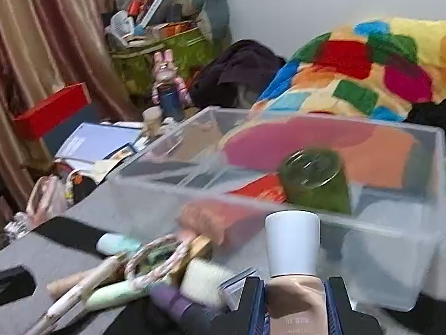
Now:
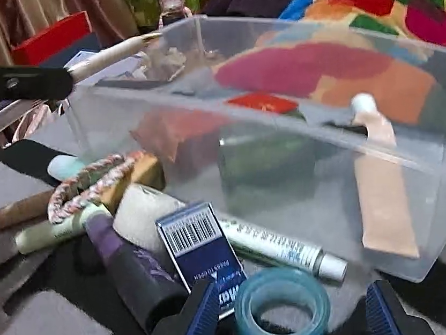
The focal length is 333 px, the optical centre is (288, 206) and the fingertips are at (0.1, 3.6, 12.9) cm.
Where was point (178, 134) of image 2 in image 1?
[222, 222]
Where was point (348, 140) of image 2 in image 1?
[344, 221]
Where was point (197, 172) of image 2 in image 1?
[238, 247]
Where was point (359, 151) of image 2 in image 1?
[354, 228]
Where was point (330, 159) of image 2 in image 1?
[338, 234]
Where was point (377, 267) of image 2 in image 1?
[378, 303]
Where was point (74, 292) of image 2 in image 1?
out of view
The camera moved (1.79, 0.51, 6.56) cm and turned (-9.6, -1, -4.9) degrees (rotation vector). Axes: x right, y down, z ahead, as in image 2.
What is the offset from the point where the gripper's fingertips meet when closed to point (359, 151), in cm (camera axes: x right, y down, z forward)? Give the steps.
Same point in image 1: (354, 228)
Lens distortion: too large to triangulate
Depth ≈ 11.7 cm
Right of the camera = (x − centre x) × depth / focal length = (359 − 288) × 11.7 / 333 = 2.5 cm
Down from the camera = (y − centre y) × depth / focal length = (151 − 206) × 11.7 / 333 = -1.9 cm
From the fingertips = (right, down, depth) − fingertips = (2.5, -1.9, 11.7) − (0.1, 3.6, 12.9) = (2.4, -5.5, -1.2) cm
Is that point where the fingertips would close? no
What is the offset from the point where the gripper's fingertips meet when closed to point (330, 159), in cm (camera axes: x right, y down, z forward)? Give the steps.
Same point in image 1: (338, 234)
Lens distortion: small
Corrected for the turn = (338, 234) rotated by (9.6, 1, 4.9) degrees = (344, 183)
Disparity in y = 183 − 159 = 24 px
Pixels from centre = 183 − 206 = -23 px
Depth = (focal length × move down − pixels from centre × move ahead) / disparity = (333 × 0.51 − (-23) × 6.56) / 24 = (169.83 − (-150.88)) / 24 = 320.71 / 24 = 13.4 cm
Right of the camera = (x − centre x) × depth / focal length = (330 − 288) × 13.4 / 333 = 1.7 cm
Down from the camera = (y − centre y) × depth / focal length = (159 − 206) × 13.4 / 333 = -1.9 cm
From the fingertips = (right, down, depth) − fingertips = (1.7, -1.9, 13.4) − (0.1, 3.6, 12.9) = (1.6, -5.5, 0.5) cm
Is that point where the fingertips would close? no
